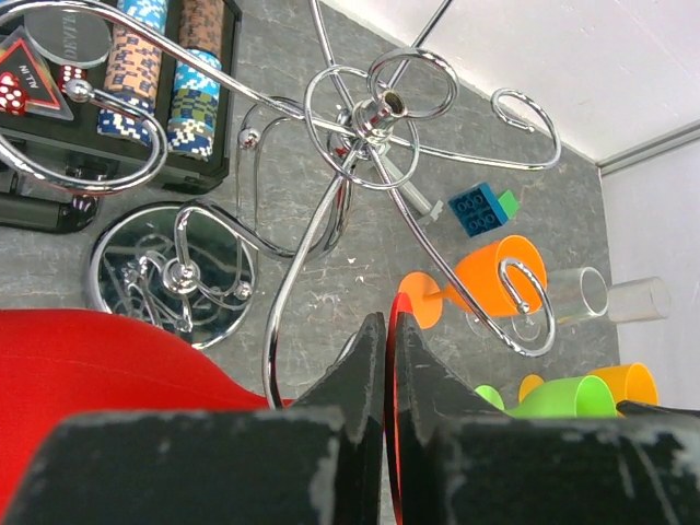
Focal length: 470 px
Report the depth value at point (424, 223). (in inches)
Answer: 24.9
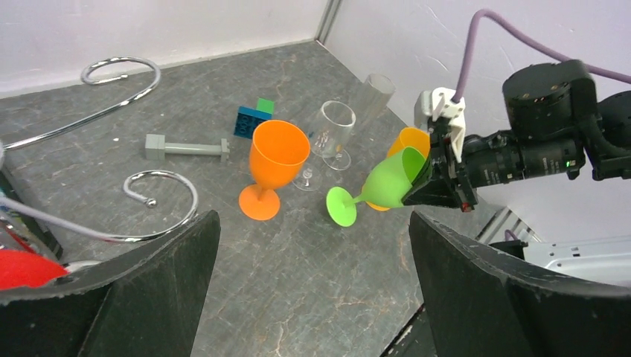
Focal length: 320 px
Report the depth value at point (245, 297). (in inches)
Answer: 18.8
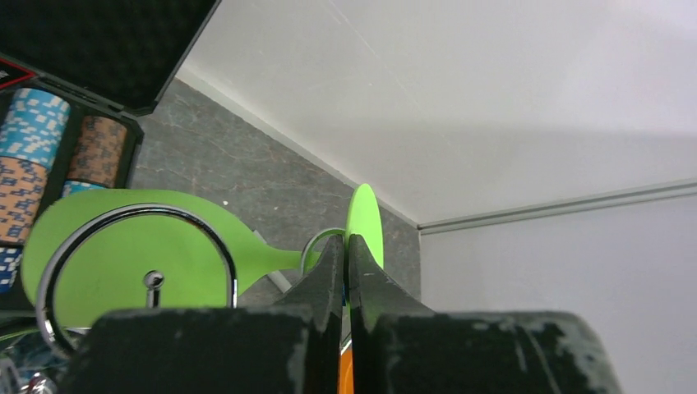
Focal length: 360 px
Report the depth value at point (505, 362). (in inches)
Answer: 1.2
